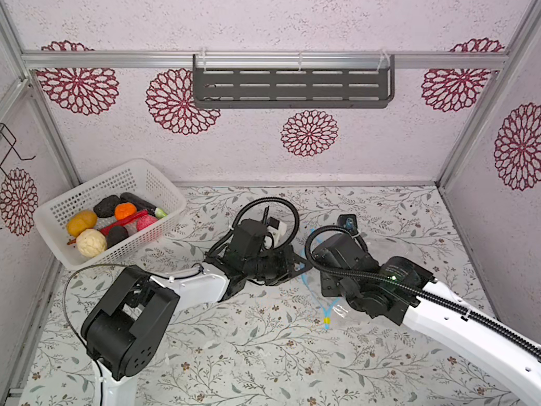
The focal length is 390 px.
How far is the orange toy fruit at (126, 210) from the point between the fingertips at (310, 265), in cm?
55.1
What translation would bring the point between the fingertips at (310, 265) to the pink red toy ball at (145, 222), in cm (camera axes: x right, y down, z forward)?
-42.3, -10.1, 16.1
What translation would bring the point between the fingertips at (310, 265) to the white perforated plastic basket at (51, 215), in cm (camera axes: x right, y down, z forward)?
-68.1, -11.9, 16.7
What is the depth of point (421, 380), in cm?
85.5
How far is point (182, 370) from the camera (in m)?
0.866
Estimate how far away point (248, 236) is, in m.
0.733
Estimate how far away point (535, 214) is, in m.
0.910
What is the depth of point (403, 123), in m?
1.122
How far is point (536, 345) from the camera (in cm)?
44.2
